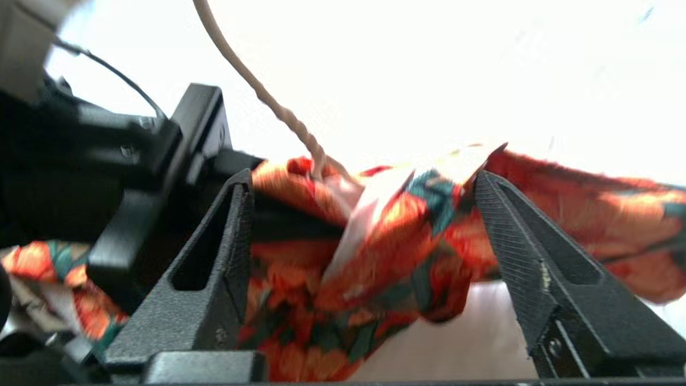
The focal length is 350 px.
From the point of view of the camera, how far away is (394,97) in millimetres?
494

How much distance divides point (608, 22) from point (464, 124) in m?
0.303

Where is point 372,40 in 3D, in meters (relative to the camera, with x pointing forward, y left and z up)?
(0.526, -0.044, 0.229)

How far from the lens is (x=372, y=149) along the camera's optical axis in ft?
1.524

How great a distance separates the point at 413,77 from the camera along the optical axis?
19.89 inches

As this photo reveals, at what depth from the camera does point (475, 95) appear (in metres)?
0.495

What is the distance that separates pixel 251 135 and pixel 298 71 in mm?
121

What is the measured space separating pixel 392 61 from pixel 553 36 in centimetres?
25.3

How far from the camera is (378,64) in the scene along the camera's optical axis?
51.2 centimetres

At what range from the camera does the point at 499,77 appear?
1.656 feet

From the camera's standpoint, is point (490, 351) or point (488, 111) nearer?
point (490, 351)

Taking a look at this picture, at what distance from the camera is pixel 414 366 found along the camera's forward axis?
37.1 centimetres

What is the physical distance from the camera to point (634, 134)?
473 millimetres

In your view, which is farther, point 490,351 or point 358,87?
point 358,87

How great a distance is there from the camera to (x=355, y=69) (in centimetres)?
50.9

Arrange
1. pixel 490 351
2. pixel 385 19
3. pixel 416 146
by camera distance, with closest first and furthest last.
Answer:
pixel 490 351, pixel 416 146, pixel 385 19

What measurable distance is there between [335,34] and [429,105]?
0.182m

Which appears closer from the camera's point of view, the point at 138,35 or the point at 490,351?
the point at 490,351

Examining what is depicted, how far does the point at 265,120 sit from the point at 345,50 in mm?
163

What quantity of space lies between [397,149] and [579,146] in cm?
24.4

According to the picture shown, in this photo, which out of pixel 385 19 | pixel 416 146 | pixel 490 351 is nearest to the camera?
pixel 490 351

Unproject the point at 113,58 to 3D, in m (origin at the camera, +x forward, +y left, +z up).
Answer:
(0.494, 0.326, 0.191)

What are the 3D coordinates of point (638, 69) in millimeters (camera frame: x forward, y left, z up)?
(509, -431, 180)
